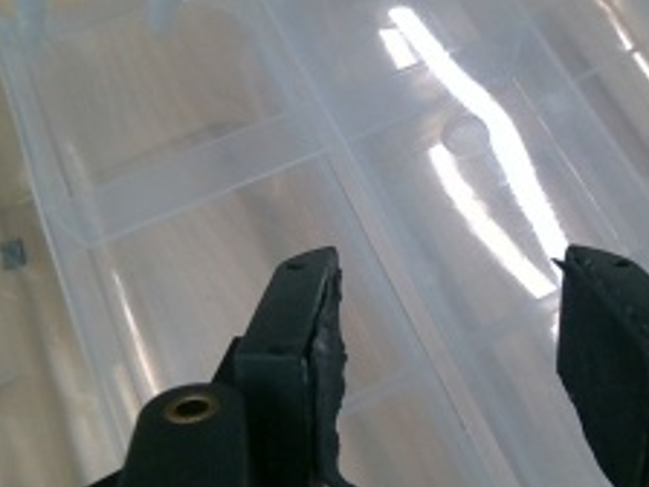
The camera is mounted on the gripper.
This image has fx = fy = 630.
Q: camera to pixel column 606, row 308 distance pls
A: Around 0.079 meters
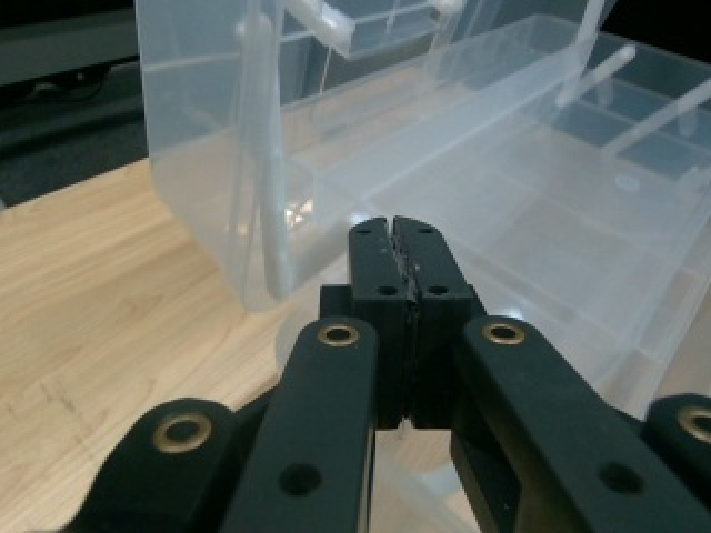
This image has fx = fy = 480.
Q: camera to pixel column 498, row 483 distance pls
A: Around 0.071 meters
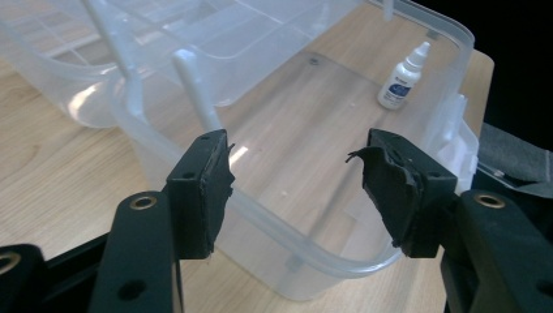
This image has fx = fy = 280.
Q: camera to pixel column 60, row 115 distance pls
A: Around 0.266 meters
